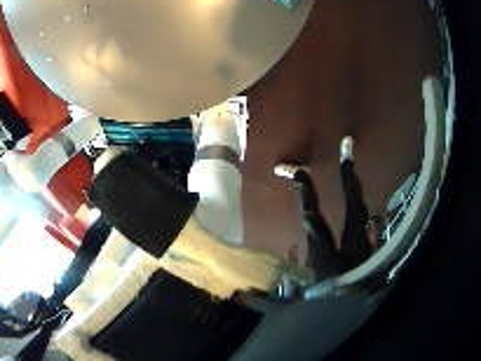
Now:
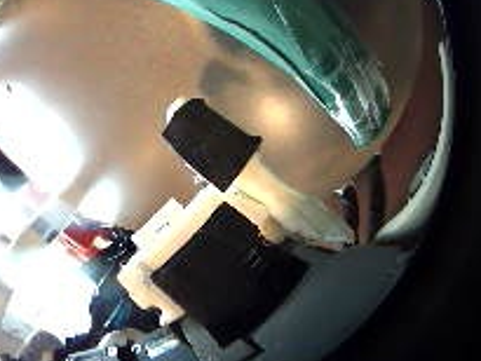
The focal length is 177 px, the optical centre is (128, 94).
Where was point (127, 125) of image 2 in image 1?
[174, 16]
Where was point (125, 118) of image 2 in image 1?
[174, 12]
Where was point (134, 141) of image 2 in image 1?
[176, 25]
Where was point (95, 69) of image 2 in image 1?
out of view
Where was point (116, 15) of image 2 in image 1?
out of view
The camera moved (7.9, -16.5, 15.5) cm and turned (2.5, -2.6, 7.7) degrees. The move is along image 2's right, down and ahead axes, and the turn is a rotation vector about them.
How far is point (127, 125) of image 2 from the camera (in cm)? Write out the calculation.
Same point in image 1: (174, 16)
Lens distortion: too large to triangulate
Depth ≈ 14.8 cm
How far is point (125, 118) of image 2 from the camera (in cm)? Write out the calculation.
Same point in image 1: (174, 12)
Lens distortion: too large to triangulate
Depth ≈ 14.6 cm
